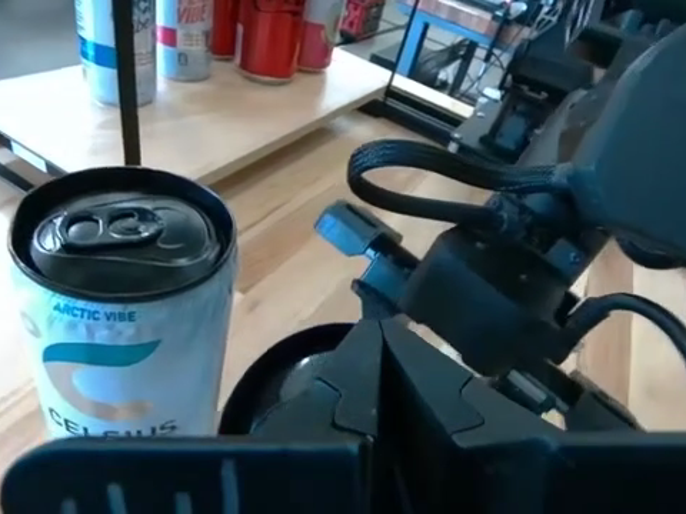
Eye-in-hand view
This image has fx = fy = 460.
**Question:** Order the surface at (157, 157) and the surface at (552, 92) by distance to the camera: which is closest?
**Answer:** surface at (157, 157)

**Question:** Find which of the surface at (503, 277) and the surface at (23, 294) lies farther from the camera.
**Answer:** surface at (503, 277)

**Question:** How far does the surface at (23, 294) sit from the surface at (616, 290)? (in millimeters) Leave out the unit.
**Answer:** 473

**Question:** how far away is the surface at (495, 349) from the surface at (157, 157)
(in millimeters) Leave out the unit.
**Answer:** 280

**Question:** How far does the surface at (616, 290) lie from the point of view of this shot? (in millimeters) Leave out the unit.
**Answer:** 439

